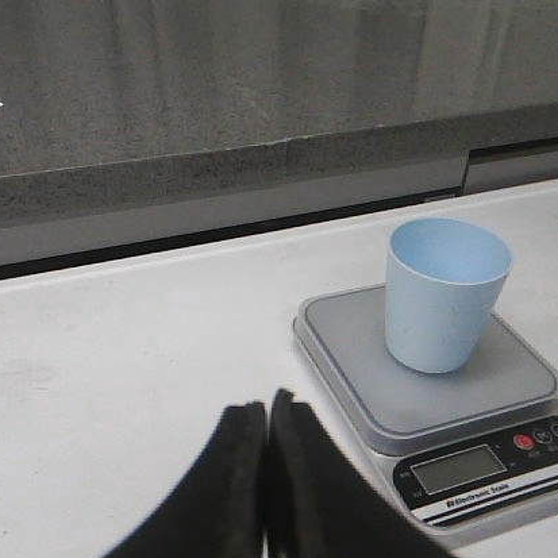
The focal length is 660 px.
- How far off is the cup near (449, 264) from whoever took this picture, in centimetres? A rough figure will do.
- 44 centimetres
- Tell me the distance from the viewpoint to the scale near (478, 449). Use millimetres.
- 411 millimetres
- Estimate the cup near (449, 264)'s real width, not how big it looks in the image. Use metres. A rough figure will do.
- 0.07 metres
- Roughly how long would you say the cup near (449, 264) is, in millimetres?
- 100 millimetres
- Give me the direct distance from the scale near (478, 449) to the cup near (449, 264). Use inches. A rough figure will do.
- 5 inches
